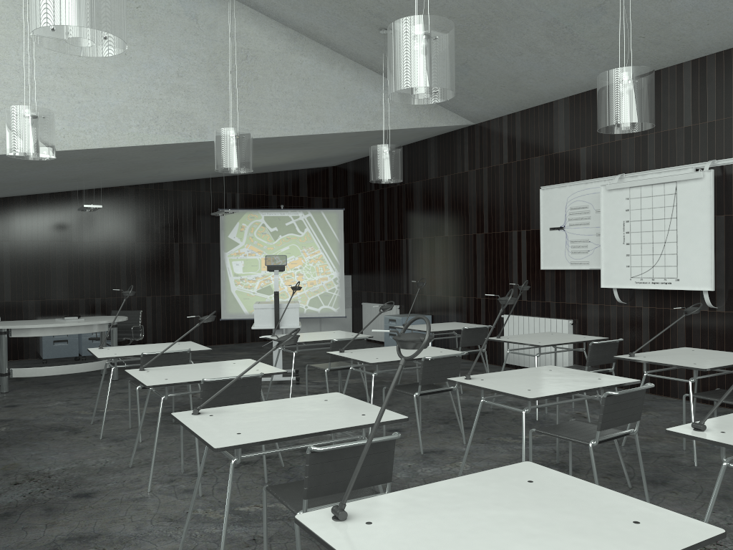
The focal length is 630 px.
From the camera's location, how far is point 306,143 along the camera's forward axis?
8.14m

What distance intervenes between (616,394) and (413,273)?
681 cm

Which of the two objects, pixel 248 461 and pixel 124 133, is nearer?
pixel 248 461

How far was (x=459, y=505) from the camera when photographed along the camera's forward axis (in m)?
1.84

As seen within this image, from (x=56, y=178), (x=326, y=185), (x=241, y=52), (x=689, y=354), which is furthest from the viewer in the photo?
(x=326, y=185)

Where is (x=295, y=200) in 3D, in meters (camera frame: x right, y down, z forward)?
(-1.30, -1.36, 11.67)

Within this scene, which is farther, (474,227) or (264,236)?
(264,236)

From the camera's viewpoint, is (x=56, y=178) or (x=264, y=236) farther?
(x=264, y=236)

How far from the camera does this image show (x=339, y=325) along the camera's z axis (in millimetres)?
11477

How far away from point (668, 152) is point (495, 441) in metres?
3.47

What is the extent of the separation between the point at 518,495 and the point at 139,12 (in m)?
6.26

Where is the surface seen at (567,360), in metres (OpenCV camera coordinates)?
(2.29, 0.98, 7.26)

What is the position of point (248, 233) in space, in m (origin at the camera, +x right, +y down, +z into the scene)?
(-1.92, -0.68, 10.30)

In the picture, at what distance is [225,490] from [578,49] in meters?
5.25

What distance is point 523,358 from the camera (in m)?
7.84

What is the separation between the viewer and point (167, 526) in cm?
333

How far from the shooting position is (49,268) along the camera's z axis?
31.4ft

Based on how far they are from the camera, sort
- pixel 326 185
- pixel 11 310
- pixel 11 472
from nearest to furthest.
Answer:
pixel 11 472
pixel 11 310
pixel 326 185

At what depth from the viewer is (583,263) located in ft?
23.2

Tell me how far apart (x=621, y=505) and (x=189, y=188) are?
387 inches

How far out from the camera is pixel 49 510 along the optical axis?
3555 millimetres

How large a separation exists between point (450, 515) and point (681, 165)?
5.45m

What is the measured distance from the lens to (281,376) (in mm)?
7266
